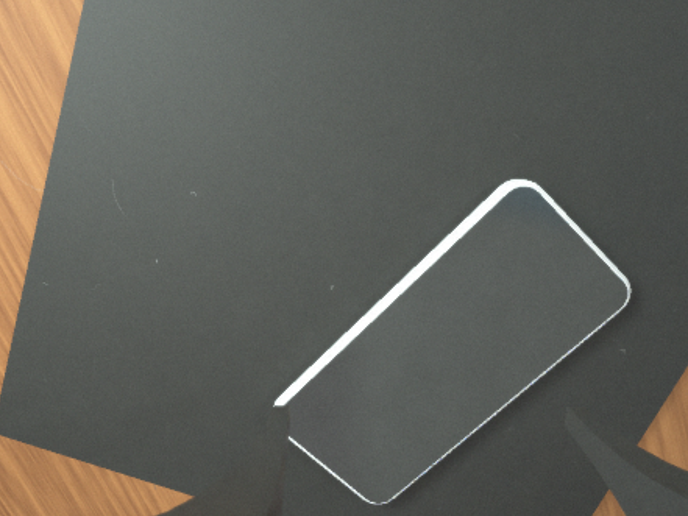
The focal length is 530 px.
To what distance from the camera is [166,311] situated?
0.226m

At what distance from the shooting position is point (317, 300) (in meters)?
0.226

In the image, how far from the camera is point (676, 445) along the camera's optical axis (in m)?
0.251

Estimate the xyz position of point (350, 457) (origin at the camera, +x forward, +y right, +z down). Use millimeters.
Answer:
(238, 3, 91)

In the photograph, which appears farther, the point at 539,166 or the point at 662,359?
the point at 662,359

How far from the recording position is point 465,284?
0.216 metres

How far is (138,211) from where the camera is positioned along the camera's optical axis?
0.214 m

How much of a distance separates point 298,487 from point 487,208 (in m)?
0.158

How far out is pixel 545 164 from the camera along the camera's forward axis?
0.212 m

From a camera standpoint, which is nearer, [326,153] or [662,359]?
[326,153]

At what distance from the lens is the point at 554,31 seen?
199 mm

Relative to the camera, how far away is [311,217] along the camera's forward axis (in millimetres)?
216

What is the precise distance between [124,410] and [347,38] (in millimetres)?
189

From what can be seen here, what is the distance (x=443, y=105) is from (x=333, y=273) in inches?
3.15

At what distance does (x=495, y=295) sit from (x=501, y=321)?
1.2cm

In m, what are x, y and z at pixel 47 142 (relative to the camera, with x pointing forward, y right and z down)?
(0.209, -0.119, -0.046)
